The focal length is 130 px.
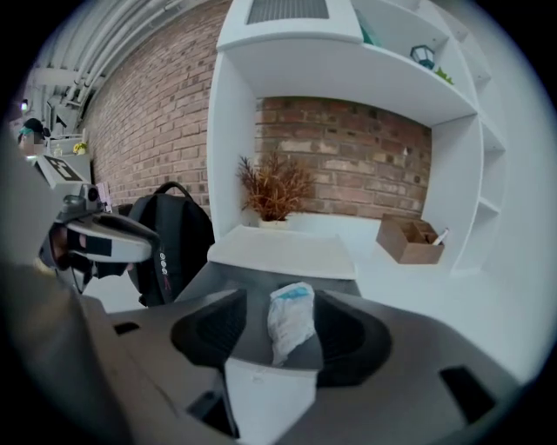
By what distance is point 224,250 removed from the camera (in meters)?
0.21

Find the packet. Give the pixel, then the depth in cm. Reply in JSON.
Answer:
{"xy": [291, 317], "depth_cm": 14.1}

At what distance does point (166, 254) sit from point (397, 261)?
0.65 m

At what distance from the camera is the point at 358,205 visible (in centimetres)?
49.7

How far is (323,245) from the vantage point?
0.832 feet

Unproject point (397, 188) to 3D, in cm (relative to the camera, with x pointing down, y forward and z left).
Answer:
(-15.1, 44.3, -50.4)

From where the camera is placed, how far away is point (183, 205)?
305 mm

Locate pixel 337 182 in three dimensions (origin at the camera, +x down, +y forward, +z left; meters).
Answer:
(-0.159, 0.482, -0.227)

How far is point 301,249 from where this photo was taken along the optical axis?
239 mm

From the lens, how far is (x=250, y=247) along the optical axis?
0.778 feet

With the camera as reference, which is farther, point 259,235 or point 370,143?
point 370,143

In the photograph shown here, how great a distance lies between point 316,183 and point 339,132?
0.731 ft

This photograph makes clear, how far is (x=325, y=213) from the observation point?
0.53 meters

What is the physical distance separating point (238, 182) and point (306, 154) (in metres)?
0.30

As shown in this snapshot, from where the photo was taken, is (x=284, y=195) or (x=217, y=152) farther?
(x=284, y=195)

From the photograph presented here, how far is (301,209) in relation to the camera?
21.11 inches

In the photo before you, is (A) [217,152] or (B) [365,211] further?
(B) [365,211]

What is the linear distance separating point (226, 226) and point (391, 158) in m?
0.65
